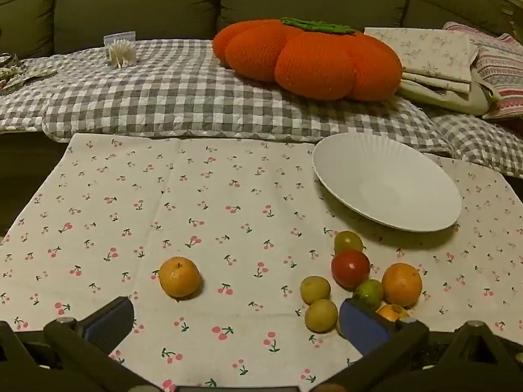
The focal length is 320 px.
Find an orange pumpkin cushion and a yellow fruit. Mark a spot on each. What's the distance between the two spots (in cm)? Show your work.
Orange pumpkin cushion: at (317, 60), depth ≈ 42.7 cm
Yellow fruit: at (315, 288), depth ≈ 26.6 cm
Gap across the image ≈ 31.3 cm
Depth gap = 42.7 − 26.6 = 16.1 cm
Straight-line distance = √(gap across the image² + depth gap²) = √(31.3² + 16.1²) = 35.2 cm
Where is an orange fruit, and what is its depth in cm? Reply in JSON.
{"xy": [402, 282], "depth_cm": 26.1}
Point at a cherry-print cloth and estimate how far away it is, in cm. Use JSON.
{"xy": [244, 208], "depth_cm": 37.1}
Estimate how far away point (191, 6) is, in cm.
78.0
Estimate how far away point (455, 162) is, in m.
0.455
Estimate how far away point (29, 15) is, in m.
0.740
